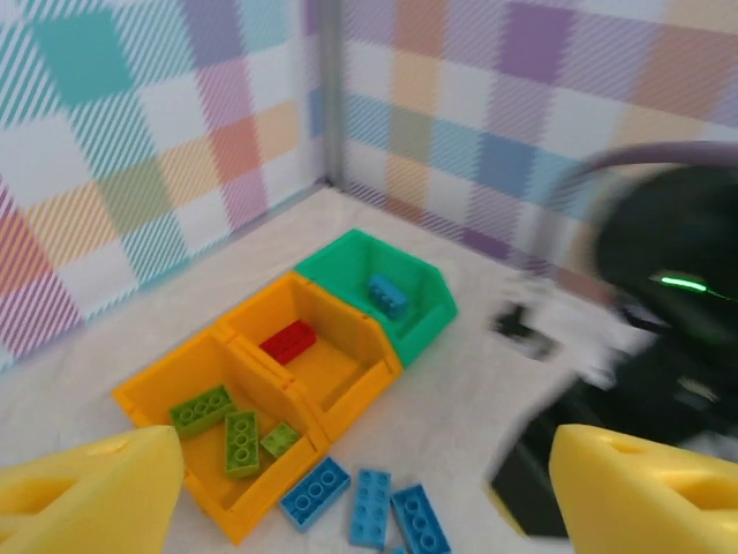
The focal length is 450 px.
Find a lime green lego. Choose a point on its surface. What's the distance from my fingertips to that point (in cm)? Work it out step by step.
Where the fingertips would meet: pixel (366, 449), depth ≈ 9.3 cm
Lime green lego: pixel (203, 410), depth ≈ 48.7 cm
Forward = object depth - fingertip depth = 48.7 - 9.3 = 39.4 cm
Right of the fingertips ≈ -17.3 cm
Down from the fingertips ≈ 10.7 cm
Straight-line distance = √(forward² + right² + down²) = √(39.4² + (-17.3)² + 10.7²) = 44.3 cm
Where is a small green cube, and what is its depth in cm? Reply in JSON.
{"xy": [283, 435], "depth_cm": 45.9}
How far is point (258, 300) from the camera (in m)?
0.531
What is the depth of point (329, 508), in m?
0.430
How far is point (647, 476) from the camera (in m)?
0.068
